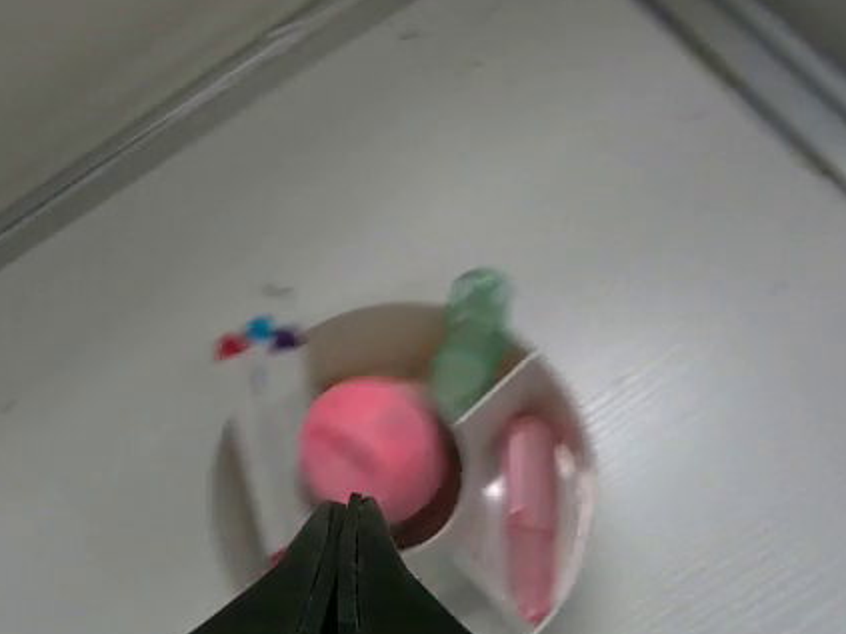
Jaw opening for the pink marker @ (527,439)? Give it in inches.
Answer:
~0.7 inches
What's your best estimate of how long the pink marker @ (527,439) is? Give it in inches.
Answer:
~2.9 inches
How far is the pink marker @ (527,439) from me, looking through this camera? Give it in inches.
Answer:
~11.5 inches
